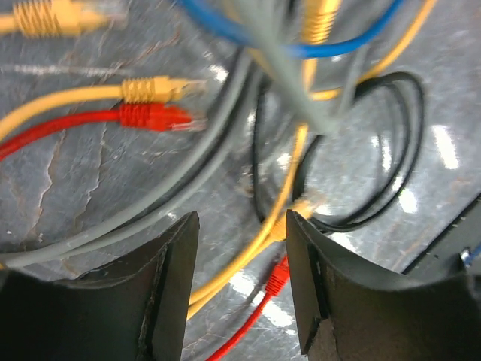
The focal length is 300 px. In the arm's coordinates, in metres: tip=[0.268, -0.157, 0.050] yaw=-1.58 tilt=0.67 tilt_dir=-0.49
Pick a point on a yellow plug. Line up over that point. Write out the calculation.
Yellow plug: pixel (43, 18)
Going straight down, the gripper lands at: (217, 190)
Offset right in the image ≈ -0.079 m
Offset up in the image ≈ 0.093 m
Image right, in the arm's axes = (cos(yaw), sin(yaw)) = (cos(-1.58), sin(-1.58)) = (-0.009, -1.000)
Image up, in the arm's axes = (-sin(yaw), cos(yaw)) = (1.000, -0.009)
Move = offset right · image right + offset up · image up = -0.079 · (-0.009, -1.000) + 0.093 · (1.000, -0.009) = (0.094, 0.078) m
Target = tip + move = (0.268, -0.157) + (0.094, 0.078) = (0.362, -0.079) m
Distance to move = √(0.094² + 0.078²) = 0.122 m
Lined up to begin with (within 0.02 m)? 0.122 ≥ 0.02, so no
